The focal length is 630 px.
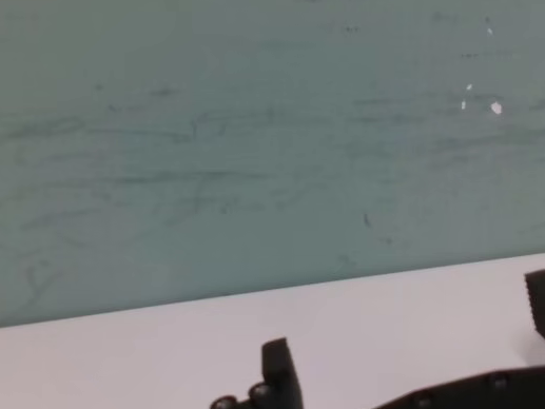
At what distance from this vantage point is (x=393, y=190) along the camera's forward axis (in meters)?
0.50

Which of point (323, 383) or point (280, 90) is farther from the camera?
point (280, 90)

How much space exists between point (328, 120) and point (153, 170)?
0.14 meters

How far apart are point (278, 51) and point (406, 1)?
0.324 ft

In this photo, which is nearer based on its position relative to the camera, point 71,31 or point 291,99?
point 71,31

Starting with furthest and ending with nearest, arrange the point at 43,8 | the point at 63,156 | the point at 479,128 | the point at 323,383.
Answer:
1. the point at 479,128
2. the point at 63,156
3. the point at 43,8
4. the point at 323,383

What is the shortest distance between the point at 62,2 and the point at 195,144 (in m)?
0.13

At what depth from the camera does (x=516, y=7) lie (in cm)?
47.5

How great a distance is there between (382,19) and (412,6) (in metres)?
0.02

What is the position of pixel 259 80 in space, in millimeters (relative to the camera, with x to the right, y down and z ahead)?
(-9, -90, 463)

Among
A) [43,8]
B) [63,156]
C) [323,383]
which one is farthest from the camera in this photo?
[63,156]

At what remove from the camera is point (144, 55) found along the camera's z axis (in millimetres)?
447

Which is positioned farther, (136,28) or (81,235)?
(81,235)

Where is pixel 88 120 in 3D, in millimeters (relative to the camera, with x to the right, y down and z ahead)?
(-132, -60, 454)

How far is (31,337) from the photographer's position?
1.501 feet

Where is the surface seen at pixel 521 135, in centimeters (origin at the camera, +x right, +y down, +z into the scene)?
(19.5, -5.4, 50.2)

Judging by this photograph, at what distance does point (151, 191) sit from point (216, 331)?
0.380 feet

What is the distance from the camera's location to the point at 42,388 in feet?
1.28

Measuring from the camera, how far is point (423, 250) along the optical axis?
51.6cm

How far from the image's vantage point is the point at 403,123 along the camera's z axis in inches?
19.15

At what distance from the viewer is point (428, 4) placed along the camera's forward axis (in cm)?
46.5

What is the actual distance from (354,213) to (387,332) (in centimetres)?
11.3

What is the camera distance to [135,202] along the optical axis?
47.4cm
